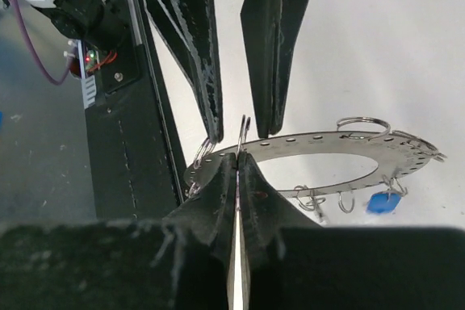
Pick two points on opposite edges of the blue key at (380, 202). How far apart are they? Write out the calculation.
True size: about 3.4 cm
Endpoints: (367, 204), (401, 200)
Apparent size = sqrt((401 - 367)^2 + (204 - 200)^2) = 34 px
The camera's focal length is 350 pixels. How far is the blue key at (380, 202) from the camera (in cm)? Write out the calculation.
Depth = focal length * true size / apparent size = 350 * 3.4 / 34 = 35.0 cm
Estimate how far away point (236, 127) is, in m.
0.46
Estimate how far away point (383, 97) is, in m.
0.41
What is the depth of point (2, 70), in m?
0.69
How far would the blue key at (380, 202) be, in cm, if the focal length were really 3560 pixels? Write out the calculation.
Depth = focal length * true size / apparent size = 3560 * 3.4 / 34 = 356.0 cm
